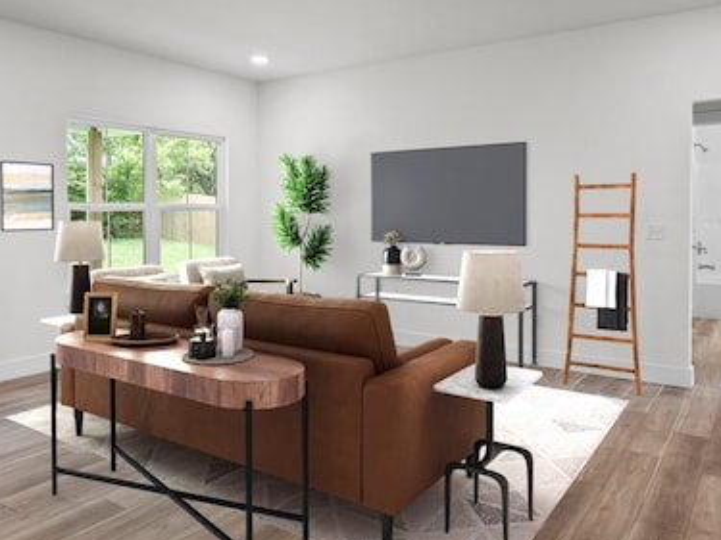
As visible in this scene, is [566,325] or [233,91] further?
[233,91]

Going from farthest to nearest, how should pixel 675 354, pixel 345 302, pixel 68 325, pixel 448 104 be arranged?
pixel 448 104 → pixel 675 354 → pixel 68 325 → pixel 345 302

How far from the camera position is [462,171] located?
18.3 ft

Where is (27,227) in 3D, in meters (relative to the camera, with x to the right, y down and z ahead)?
(-2.59, -0.34, 4.84)

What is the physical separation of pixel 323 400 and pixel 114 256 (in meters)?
3.79

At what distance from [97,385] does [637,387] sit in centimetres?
361

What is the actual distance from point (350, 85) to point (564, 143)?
2237mm

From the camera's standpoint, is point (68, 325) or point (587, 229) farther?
point (587, 229)

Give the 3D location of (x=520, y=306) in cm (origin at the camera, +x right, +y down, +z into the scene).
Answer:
(63, 14, 249)

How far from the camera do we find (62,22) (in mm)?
4655

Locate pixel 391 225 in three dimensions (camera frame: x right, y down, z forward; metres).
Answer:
(0.30, -0.44, 6.07)

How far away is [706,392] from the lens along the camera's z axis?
458 cm

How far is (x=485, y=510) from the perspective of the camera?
9.08 ft

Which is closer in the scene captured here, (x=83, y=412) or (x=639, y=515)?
(x=639, y=515)

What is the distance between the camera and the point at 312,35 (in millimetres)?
5068

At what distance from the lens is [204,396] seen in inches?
86.9

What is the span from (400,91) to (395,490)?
4.31 m

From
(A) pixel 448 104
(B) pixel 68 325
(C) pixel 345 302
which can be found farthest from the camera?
(A) pixel 448 104

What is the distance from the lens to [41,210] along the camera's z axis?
490 cm

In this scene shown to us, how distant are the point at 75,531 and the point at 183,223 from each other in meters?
4.04

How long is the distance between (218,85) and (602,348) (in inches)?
176

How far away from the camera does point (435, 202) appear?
227 inches

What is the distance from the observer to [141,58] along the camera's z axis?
18.4 ft
